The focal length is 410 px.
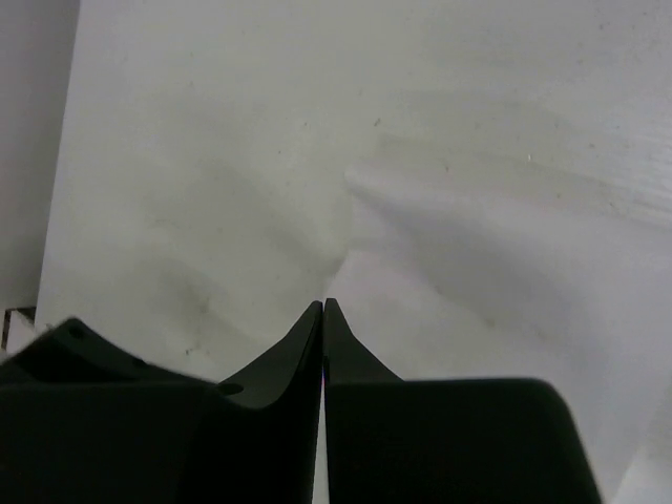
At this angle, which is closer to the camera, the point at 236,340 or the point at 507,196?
the point at 507,196

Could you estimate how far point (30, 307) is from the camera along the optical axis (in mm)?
562

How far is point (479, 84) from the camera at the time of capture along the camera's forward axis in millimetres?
221

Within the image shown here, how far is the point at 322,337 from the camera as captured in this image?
11.0cm

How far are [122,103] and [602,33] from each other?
1.314 feet

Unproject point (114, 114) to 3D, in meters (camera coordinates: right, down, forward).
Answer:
(-0.224, -0.142, 0.411)

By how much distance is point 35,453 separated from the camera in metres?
0.031

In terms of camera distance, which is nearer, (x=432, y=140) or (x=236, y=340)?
(x=432, y=140)

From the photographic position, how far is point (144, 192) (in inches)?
15.25

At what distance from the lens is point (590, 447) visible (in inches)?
7.81

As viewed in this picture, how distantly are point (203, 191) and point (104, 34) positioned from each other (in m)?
0.227

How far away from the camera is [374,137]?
256 millimetres

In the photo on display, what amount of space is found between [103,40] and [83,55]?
0.136 feet

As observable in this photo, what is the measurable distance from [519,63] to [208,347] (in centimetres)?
29.9

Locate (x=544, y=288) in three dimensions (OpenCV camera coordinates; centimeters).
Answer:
(10.4, 1.6, 20.7)

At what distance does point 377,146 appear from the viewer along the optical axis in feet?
0.836

